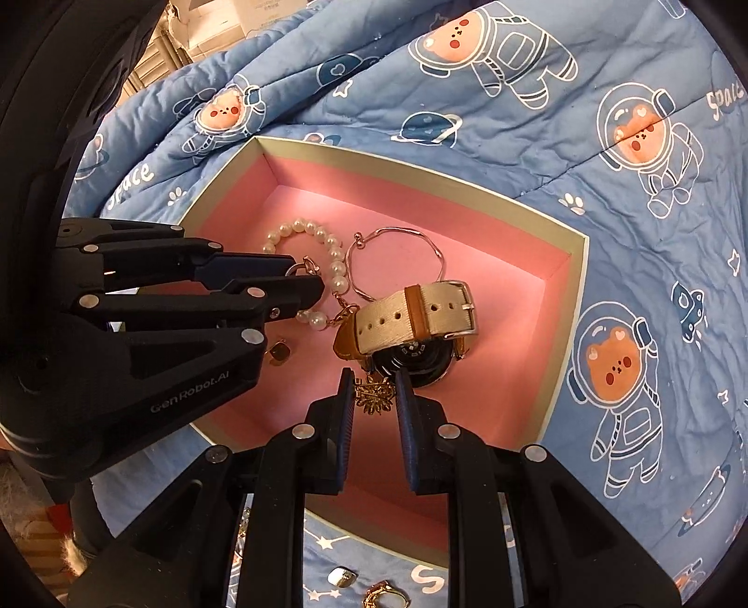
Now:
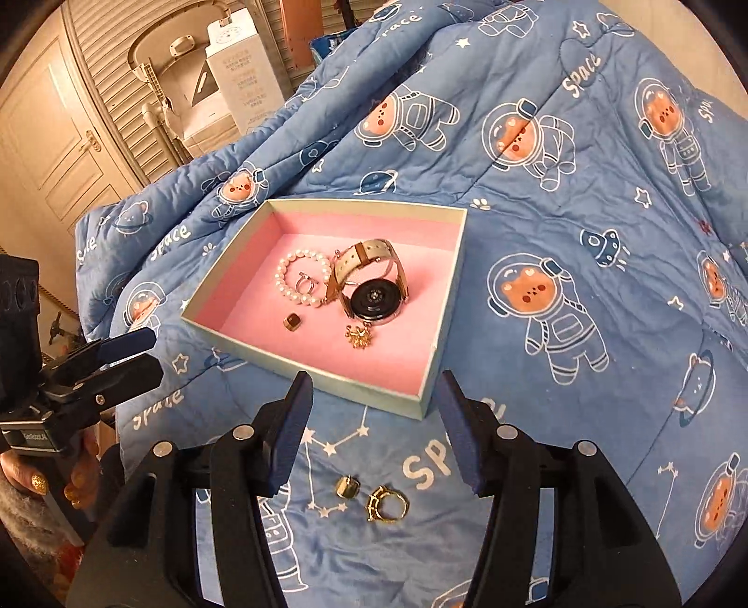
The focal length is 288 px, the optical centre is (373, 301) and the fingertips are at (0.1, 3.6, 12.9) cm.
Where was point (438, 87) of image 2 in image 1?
[557, 24]
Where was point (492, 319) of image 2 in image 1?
[568, 404]
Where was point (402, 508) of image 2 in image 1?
[403, 603]
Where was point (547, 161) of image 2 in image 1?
[666, 179]
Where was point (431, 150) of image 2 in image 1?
[523, 105]
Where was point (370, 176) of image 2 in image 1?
[420, 116]
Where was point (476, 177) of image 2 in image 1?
[574, 161]
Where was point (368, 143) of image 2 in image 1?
[427, 70]
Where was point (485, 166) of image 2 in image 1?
[590, 153]
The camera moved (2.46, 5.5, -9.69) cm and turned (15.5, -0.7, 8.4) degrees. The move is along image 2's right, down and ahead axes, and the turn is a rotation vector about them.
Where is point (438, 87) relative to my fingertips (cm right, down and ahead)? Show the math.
Match in image 1: (557, 24)
Lens distortion: too large to triangulate
Depth by eye: about 21.8 cm
Right of the camera: about 6.4 cm
Down from the camera: about -20.8 cm
Offset = (right, down, depth) - fingertips = (6.4, -20.8, 21.8) - (0.1, 3.6, 12.9) = (6.3, -24.4, 8.9) cm
Would closing now pinch that exact spot? no
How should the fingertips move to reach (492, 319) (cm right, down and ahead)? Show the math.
Match in image 1: (568, 404)
Lens distortion: too large to triangulate
Depth by eye: about 19.7 cm
Right of the camera: about 8.7 cm
Down from the camera: about 1.3 cm
Offset = (right, down, depth) - fingertips = (8.7, 1.3, 19.7) - (0.1, 3.6, 12.9) = (8.6, -2.3, 6.8) cm
Would closing now pinch that exact spot? no
